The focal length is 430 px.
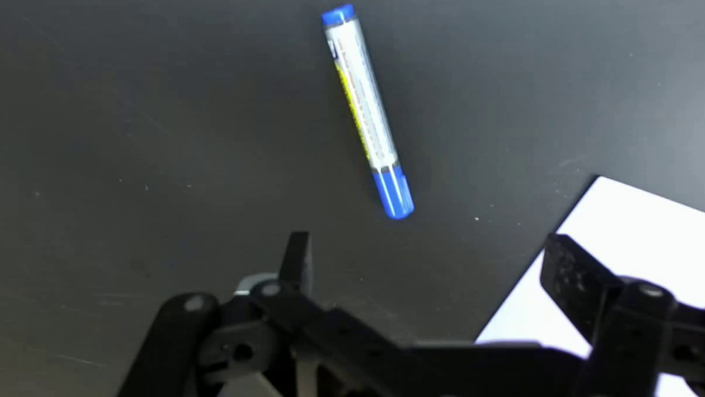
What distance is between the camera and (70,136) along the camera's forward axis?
285 millimetres

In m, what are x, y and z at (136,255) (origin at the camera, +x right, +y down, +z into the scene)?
(-0.168, 0.044, 0.333)

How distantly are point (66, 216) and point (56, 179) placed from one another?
0.03 meters

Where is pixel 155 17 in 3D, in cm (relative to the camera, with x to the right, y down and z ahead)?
(-11.1, -10.2, 24.3)

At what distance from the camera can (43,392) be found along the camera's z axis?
0.43m

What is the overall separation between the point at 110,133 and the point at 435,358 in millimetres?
271

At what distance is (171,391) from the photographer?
8.0cm

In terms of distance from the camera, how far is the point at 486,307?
0.33 metres

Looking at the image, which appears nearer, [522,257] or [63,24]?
[63,24]

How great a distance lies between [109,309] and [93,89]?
0.19m

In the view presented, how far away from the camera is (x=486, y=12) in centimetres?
23.0

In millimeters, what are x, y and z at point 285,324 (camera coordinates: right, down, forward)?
(-15, 29, 99)

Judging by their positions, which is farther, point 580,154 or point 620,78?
point 580,154

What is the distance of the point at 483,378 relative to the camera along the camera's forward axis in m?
0.09

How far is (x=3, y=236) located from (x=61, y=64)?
0.16 m

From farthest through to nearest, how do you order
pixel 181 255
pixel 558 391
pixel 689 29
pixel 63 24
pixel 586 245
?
1. pixel 181 255
2. pixel 586 245
3. pixel 63 24
4. pixel 689 29
5. pixel 558 391

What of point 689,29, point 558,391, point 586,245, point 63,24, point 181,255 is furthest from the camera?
point 181,255

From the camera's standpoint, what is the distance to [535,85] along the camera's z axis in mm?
248

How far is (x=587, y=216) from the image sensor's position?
287 mm

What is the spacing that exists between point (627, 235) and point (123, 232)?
35.9 cm

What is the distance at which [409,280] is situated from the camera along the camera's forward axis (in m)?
0.33

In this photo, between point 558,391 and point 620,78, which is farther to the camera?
point 620,78

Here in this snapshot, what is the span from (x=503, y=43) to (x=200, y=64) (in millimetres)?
174
